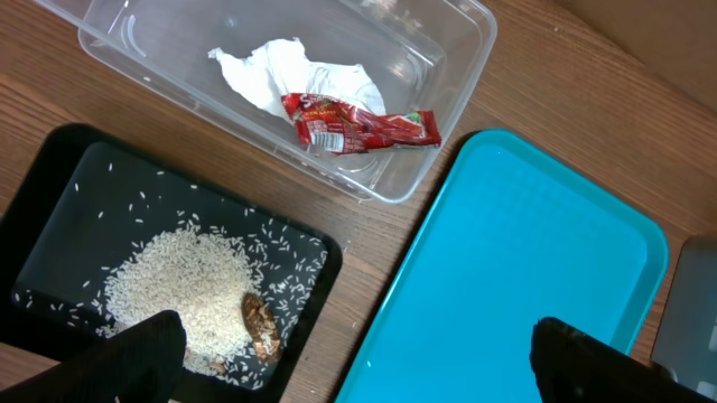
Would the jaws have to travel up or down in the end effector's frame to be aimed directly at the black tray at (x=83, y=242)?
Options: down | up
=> down
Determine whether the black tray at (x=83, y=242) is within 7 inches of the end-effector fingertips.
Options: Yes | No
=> No
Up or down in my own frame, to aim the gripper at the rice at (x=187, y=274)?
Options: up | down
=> down
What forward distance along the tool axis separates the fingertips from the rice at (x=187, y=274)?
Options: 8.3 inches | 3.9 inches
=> 8.3 inches
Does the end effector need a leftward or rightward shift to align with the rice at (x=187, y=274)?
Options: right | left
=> left
